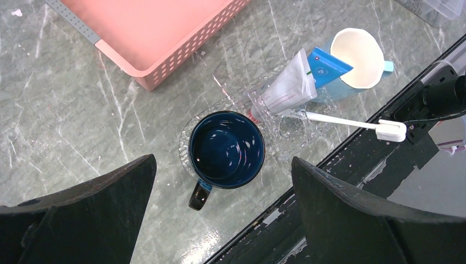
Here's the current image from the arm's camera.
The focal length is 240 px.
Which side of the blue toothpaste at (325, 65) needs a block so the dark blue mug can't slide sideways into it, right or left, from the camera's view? Left.
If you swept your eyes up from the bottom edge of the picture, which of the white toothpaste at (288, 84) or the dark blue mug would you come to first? The dark blue mug.
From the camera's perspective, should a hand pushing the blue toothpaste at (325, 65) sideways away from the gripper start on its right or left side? Left.
